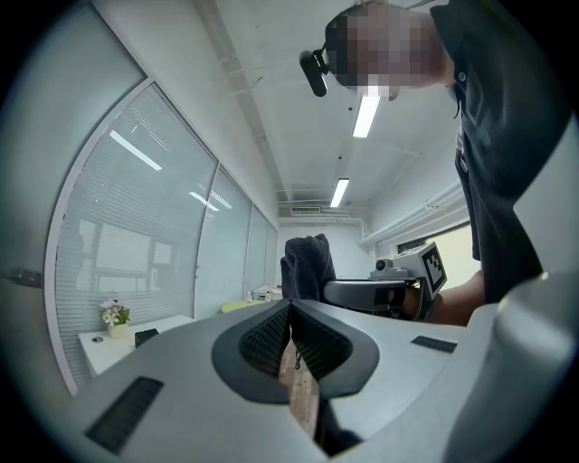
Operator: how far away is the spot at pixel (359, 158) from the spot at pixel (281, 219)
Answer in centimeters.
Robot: 246.7 centimeters
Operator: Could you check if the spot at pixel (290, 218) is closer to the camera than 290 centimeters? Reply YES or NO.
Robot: NO
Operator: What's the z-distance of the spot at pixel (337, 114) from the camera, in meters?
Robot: 1.590 meters
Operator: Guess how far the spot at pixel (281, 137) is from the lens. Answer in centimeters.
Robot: 209.6 centimeters
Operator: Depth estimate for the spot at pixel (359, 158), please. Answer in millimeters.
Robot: 2242 millimeters
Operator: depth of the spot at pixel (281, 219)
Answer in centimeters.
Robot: 387.3 centimeters
